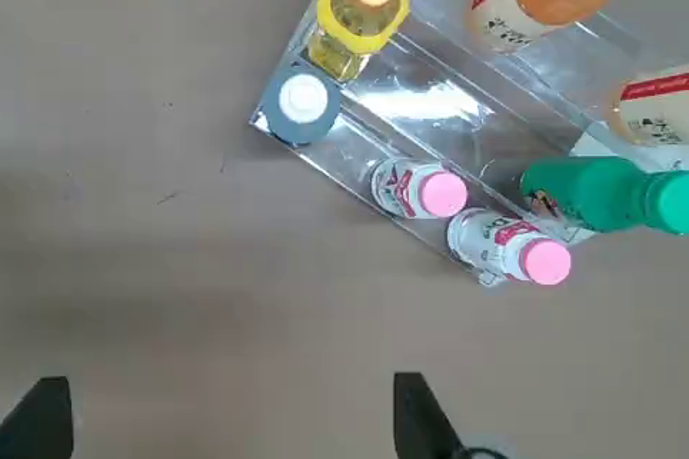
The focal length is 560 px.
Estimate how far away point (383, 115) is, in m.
0.605
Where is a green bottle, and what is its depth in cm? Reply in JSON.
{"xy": [601, 195], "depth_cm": 44.1}
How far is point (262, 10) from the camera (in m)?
0.669
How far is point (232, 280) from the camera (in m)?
0.684
